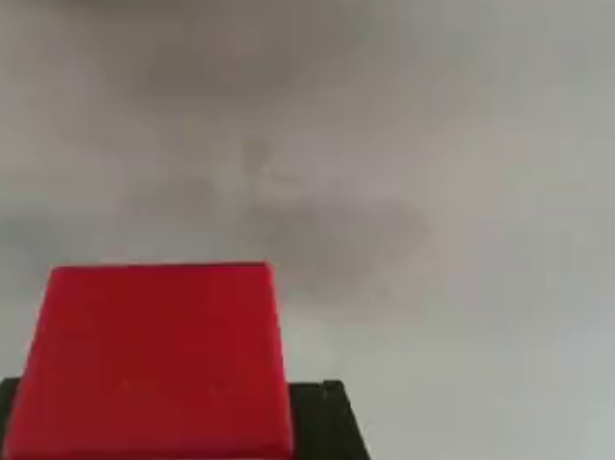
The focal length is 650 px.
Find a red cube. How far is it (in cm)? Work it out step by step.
Position in the image: (150, 427)
Edge pixels: (8, 428), (288, 422)
Span in the image = √((288 − 8)² + (428 − 422)²) = 280 px
Physical span ≈ 4.7 cm
Distance from the camera = focal length × physical span ÷ span in the image = 650 × 4.7 ÷ 280 = 10.9 cm
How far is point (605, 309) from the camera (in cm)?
23.5
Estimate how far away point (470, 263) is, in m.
0.222
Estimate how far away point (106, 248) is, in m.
0.216
